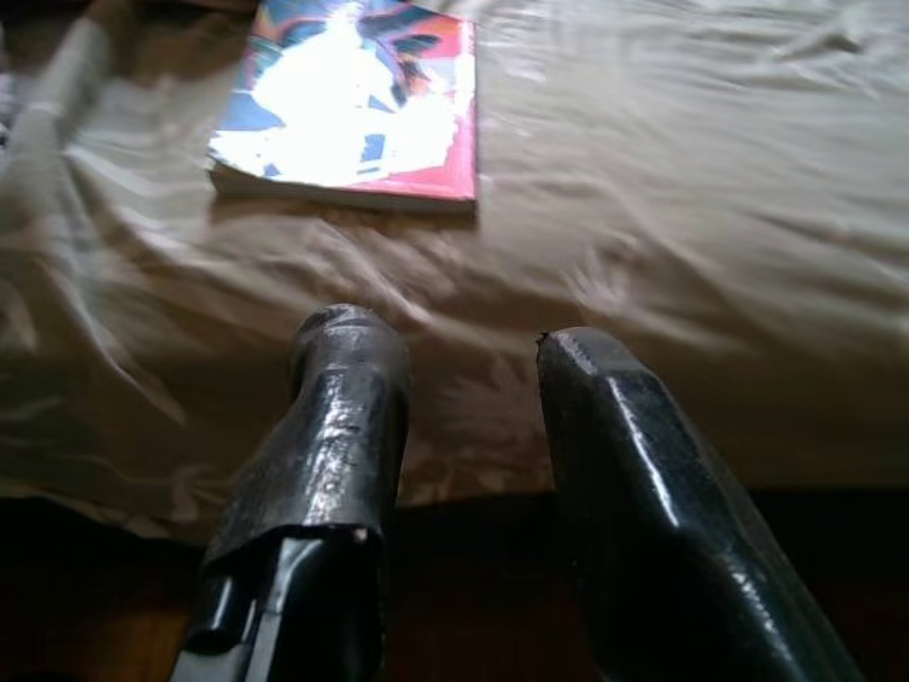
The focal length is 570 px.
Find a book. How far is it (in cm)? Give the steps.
Pixel: (351, 107)
Endpoints: (229, 100), (474, 107)
Size in the image = sqrt((474 - 229)**2 + (107 - 100)**2) = 245 px
Real size ~ 15.9 cm
Distance = focal length * real size / size in the image = 570 * 15.9 / 245 = 37.0 cm
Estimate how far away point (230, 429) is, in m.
0.332
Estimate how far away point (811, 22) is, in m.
0.535
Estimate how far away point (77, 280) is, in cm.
28.8
